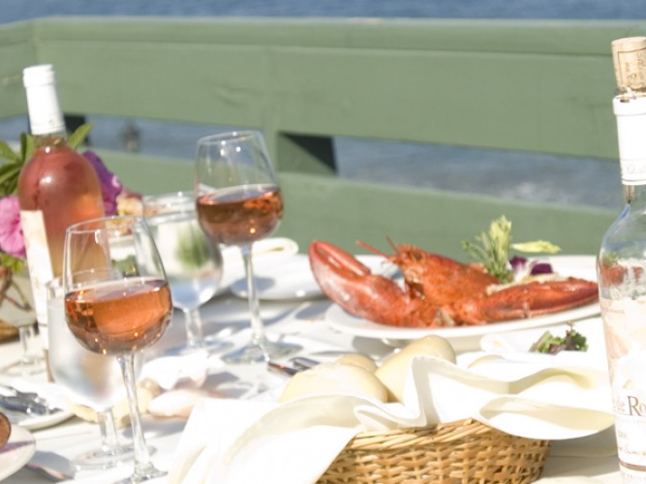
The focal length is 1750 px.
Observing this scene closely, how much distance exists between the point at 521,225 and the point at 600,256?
7.91ft

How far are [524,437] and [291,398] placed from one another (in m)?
0.19

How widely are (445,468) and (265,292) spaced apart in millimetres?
948

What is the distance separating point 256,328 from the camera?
6.44 ft

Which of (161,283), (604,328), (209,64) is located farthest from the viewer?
(209,64)

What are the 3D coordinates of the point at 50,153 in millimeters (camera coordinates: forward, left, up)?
(1729, 267, 87)

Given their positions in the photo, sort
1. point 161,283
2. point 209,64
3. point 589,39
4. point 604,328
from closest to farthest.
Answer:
point 604,328 → point 161,283 → point 589,39 → point 209,64

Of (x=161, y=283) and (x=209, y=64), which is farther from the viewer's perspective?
(x=209, y=64)

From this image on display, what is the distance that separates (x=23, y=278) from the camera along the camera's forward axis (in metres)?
1.90

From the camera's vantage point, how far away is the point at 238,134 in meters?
2.01

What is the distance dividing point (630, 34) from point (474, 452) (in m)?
1.83

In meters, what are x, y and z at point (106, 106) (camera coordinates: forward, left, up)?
(4.81, 0.59, 0.37)

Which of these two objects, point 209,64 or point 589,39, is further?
point 209,64

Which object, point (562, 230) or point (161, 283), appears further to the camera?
point (562, 230)

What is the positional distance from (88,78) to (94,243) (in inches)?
136

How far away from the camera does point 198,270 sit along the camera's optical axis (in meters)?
1.91

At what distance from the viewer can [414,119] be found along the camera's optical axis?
3.78 metres

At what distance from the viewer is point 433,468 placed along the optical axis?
4.30 ft

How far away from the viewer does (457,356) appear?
5.43ft

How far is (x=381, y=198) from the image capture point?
391 cm

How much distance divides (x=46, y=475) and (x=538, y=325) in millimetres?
553

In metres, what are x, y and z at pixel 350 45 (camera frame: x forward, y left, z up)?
(3.87, -0.06, 0.44)

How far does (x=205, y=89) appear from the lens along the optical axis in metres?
4.39
